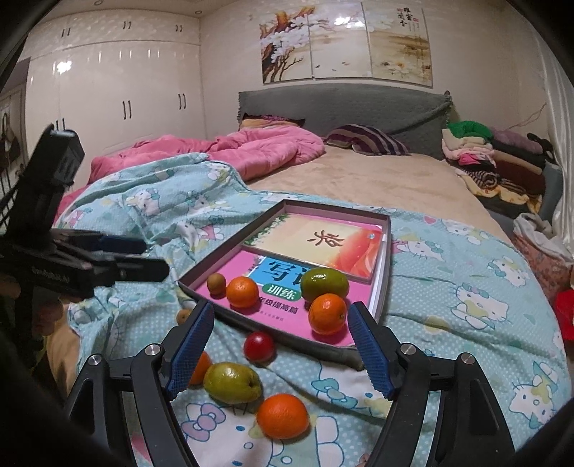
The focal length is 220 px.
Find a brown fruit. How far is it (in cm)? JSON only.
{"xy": [216, 283], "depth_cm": 26.1}
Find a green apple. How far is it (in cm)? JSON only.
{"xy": [325, 284], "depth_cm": 22.8}
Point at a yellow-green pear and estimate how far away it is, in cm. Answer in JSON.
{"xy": [232, 382], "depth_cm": 14.9}
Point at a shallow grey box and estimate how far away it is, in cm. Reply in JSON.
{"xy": [382, 284], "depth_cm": 24.5}
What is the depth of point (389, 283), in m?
0.269
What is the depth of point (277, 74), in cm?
191.3
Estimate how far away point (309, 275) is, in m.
0.240
